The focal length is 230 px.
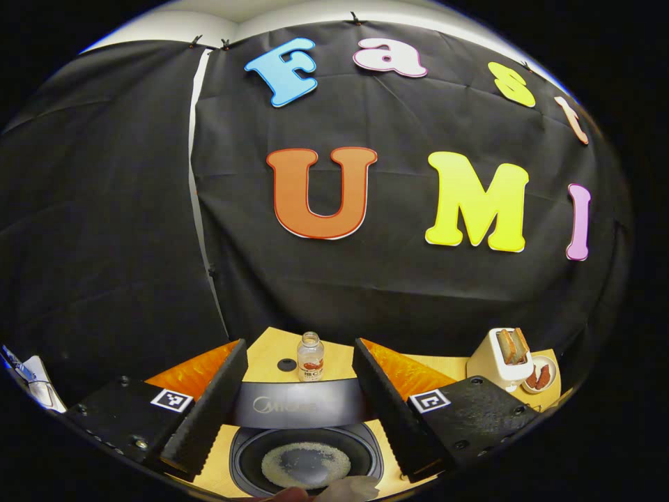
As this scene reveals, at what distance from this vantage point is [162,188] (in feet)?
1.69

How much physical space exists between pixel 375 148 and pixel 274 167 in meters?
0.30

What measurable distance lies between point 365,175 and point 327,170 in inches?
4.13

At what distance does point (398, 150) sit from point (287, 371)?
2.311ft

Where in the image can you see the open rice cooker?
(306, 461)

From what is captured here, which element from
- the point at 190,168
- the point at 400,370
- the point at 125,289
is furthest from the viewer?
the point at 190,168

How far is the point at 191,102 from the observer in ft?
1.61

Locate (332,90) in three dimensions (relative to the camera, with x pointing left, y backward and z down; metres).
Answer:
(-0.012, -0.498, -0.540)

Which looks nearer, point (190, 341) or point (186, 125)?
point (186, 125)

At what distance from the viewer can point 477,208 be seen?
49.6cm

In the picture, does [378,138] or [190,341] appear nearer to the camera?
[378,138]

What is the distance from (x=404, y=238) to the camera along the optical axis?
1.849 feet

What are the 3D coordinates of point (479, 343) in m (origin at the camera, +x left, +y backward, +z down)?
(-0.504, -0.579, 0.348)

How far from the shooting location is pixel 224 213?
0.65m

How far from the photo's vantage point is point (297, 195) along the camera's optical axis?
1.995 ft

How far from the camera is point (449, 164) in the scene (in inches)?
19.15

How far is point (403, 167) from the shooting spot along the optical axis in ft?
1.72

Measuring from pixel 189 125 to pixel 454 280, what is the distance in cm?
100.9
